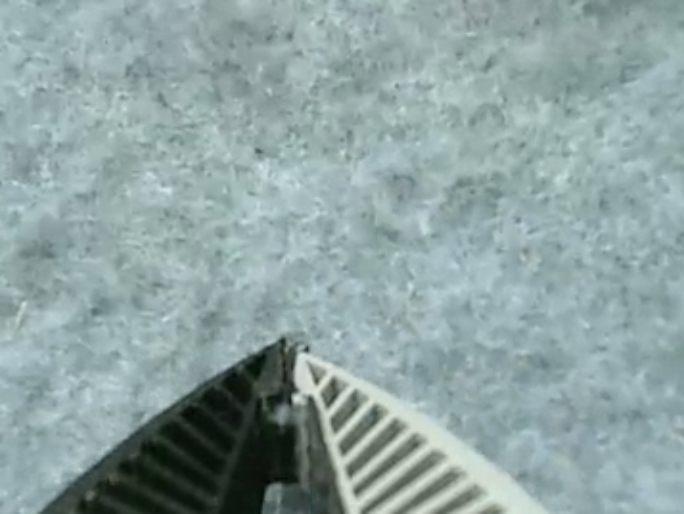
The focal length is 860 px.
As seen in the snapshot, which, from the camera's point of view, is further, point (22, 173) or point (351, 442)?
point (22, 173)

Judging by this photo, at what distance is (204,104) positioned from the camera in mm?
128

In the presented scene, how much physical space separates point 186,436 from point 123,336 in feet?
0.088

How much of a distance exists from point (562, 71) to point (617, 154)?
1.4cm

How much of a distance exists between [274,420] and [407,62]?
2.13 inches

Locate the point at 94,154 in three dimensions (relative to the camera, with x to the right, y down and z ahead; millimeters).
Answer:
(-37, -15, 130)

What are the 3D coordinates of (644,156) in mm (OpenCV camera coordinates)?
(42, -14, 121)

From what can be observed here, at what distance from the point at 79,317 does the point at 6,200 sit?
21 millimetres

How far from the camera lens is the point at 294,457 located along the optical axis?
0.390 ft

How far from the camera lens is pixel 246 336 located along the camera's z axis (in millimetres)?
126

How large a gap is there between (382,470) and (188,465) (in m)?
0.023

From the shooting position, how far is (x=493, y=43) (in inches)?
4.87

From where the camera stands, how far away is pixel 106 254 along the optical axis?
12.9 centimetres

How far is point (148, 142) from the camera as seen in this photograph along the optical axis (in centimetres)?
12.9

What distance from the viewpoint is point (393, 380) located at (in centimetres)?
12.4

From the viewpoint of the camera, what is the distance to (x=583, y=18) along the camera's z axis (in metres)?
0.122

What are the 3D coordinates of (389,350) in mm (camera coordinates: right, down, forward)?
(7, 13, 124)

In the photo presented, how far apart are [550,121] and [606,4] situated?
0.060 ft

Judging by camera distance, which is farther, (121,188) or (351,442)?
(121,188)

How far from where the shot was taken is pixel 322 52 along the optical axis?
0.415 feet
